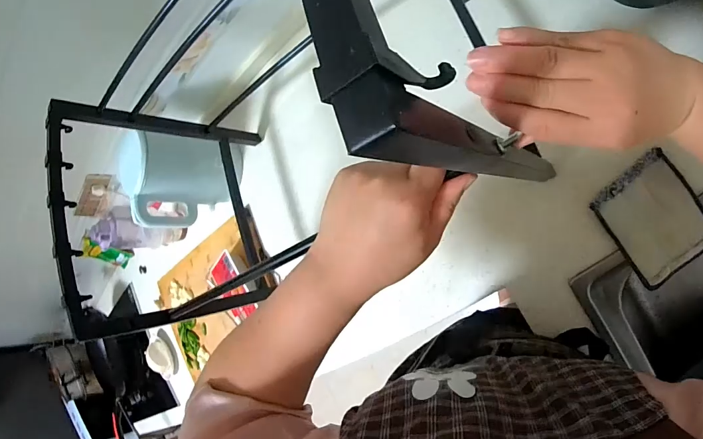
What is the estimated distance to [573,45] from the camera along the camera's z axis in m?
0.182

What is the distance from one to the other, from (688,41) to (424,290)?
0.526 m

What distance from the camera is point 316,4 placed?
5.66 inches

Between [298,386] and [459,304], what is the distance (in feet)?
1.063

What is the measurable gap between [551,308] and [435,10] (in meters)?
0.524

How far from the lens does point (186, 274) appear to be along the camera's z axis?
0.966 m

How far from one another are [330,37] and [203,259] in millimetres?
872

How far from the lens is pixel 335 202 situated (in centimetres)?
28.9

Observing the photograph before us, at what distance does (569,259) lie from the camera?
48.9cm

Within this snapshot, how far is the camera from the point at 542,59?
0.188 m

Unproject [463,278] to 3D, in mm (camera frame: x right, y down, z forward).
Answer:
(159, 87, 576)

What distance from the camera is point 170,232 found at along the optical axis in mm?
935

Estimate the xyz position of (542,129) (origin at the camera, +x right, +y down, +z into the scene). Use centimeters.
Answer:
(10.6, -5.0, 20.6)

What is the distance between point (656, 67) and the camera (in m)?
0.167

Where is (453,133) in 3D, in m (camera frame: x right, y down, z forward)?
(0.049, -0.041, 0.188)

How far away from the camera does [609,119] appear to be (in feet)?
0.595
